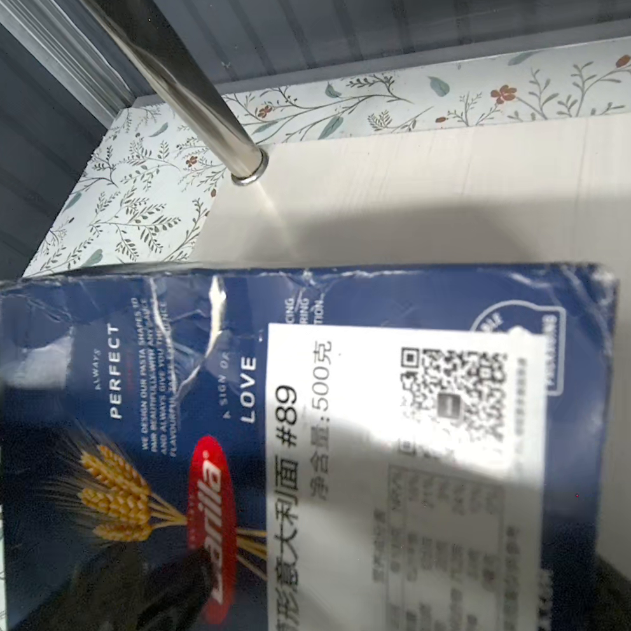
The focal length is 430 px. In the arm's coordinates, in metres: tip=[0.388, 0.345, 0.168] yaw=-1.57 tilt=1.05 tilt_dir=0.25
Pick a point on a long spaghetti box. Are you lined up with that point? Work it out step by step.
Long spaghetti box: at (347, 427)
Spot straight below the gripper: (344, 568)
Offset right in the picture ~ 0.006 m
Offset up in the picture ~ 0.025 m
Picture right, in the arm's axes = (cos(yaw), sin(yaw)) = (cos(-1.57), sin(-1.57)) = (0.001, -1.000)
Picture up, in the arm's axes = (-sin(yaw), cos(yaw)) = (1.000, 0.001)
Move = offset right * picture right + offset up * picture up = 0.006 * (0.001, -1.000) + 0.025 * (1.000, 0.001) = (0.025, -0.006) m
Target = tip + move = (0.388, 0.345) + (0.025, -0.006) = (0.413, 0.339) m
Length of the move = sqrt(0.025**2 + (-0.006)**2) = 0.026 m
Lined up (within 0.02 m)? 0.026 >= 0.02, so no
